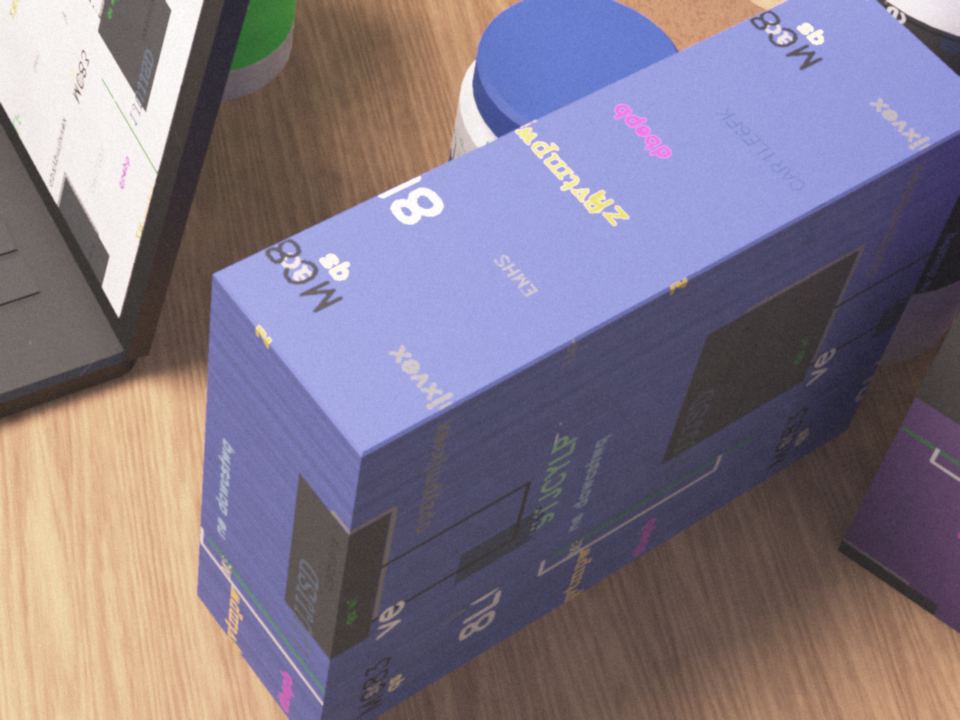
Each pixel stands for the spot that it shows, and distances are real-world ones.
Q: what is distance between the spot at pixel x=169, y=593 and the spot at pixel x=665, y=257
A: 19.8 cm
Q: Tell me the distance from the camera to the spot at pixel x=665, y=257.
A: 53.6 cm
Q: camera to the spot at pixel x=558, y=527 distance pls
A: 60.2 cm
